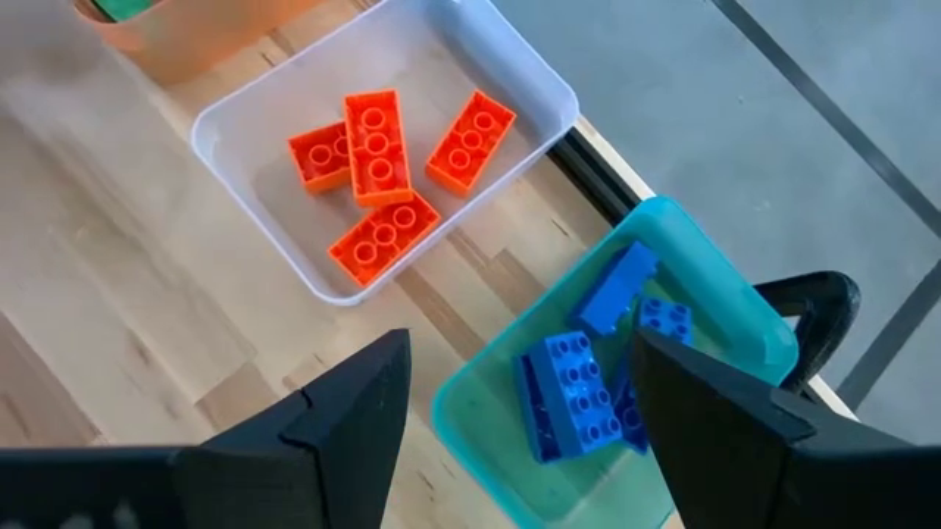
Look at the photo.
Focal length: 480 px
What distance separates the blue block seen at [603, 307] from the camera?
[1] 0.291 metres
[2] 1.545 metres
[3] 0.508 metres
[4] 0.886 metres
[1] 0.291 metres
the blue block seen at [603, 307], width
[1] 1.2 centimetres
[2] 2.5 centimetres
[2] 2.5 centimetres
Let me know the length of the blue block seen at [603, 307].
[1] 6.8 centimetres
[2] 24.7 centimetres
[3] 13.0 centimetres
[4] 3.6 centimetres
[1] 6.8 centimetres
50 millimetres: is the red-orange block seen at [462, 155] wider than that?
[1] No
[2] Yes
[1] No
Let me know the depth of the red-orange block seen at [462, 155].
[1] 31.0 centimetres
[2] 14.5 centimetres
[1] 31.0 centimetres
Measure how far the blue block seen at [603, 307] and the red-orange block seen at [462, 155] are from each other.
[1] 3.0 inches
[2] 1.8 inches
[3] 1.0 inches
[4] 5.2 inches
[4] 5.2 inches
